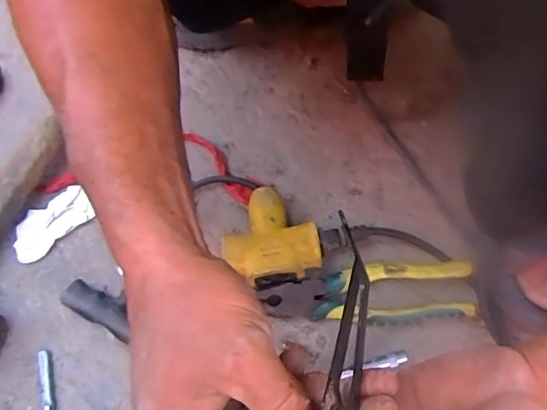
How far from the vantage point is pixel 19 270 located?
49.5 centimetres

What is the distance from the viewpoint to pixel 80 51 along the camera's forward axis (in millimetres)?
292

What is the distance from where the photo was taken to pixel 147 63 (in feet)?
1.020

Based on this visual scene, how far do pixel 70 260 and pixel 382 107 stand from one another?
34.2 centimetres

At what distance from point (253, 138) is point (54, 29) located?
268mm

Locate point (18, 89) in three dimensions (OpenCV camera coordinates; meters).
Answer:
(-0.276, -0.124, 0.602)

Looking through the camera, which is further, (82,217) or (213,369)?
(82,217)

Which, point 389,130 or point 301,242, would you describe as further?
point 389,130

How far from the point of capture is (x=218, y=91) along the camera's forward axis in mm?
582

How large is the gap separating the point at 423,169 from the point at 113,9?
0.316 meters

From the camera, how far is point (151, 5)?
1.079 feet

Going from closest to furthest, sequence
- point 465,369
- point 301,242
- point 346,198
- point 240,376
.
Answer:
point 240,376
point 465,369
point 301,242
point 346,198

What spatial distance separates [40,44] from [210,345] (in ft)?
0.633

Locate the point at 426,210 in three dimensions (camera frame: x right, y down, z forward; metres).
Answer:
(0.145, 0.006, 0.481)

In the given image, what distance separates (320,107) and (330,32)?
0.293 ft

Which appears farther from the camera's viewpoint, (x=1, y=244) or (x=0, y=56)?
(x=0, y=56)

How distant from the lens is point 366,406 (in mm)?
242

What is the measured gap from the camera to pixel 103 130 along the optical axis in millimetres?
279

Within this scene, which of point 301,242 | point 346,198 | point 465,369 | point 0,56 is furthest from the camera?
point 0,56

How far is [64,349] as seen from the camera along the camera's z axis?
450mm

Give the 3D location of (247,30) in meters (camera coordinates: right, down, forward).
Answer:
(-0.026, -0.188, 0.587)

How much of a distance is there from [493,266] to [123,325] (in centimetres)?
32.3

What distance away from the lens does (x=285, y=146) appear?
1.744ft
